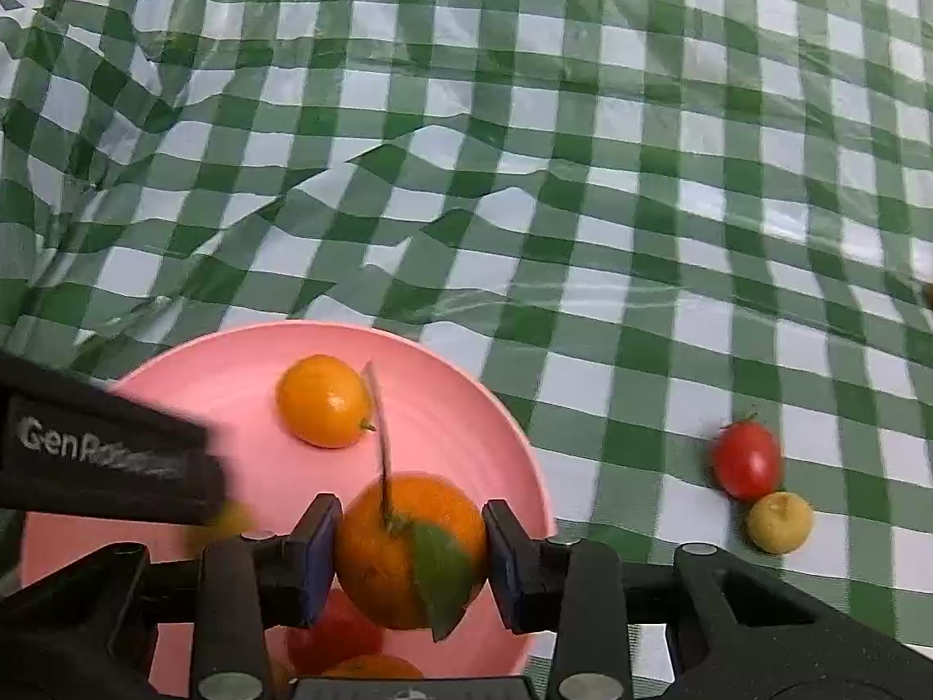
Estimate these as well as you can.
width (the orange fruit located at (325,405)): 3.7 centimeters
